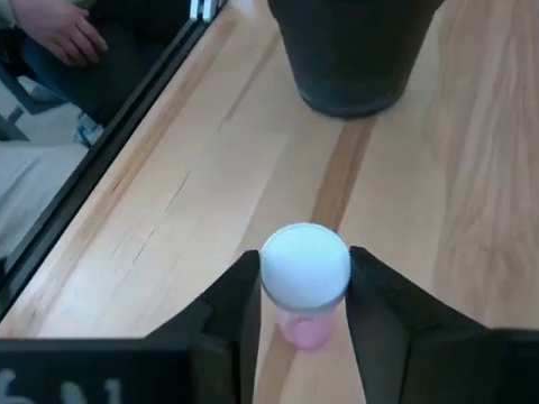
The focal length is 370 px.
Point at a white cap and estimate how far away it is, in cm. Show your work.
Pixel: (304, 251)
Edge pixels: (305, 223), (305, 311)
Size in the image = 311 − 223 = 88 px
Actual size ≈ 2.5 cm
Distance = focal length × actual size / size in the image = 370 × 2.5 / 88 = 10.5 cm
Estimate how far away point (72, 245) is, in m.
0.19
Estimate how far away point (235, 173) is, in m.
0.20
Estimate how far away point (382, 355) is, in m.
0.07
